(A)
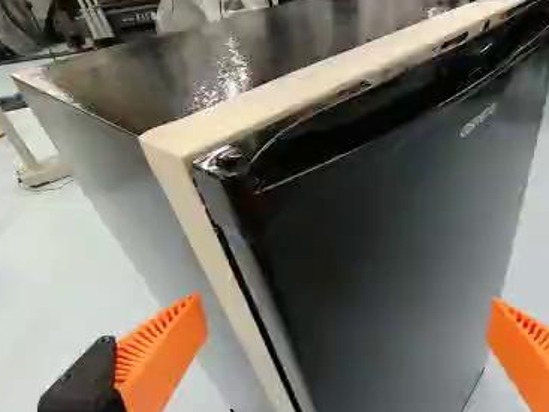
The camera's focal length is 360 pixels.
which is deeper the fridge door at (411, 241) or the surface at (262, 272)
the fridge door at (411, 241)

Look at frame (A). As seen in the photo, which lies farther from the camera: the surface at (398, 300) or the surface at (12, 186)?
the surface at (12, 186)

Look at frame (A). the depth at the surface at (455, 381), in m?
about 0.559 m

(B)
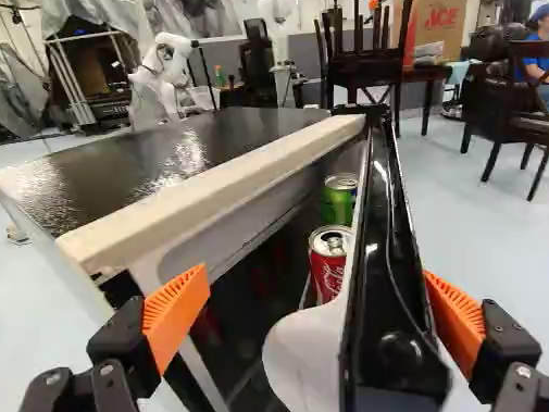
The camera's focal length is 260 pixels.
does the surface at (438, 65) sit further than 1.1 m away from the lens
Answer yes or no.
yes

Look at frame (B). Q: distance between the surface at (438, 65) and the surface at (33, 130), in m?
about 6.846 m

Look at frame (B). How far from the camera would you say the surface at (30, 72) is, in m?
about 5.440 m

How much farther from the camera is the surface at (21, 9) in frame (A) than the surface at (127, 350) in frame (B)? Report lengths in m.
5.860 m

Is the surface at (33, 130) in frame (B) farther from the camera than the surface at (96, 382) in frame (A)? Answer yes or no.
yes

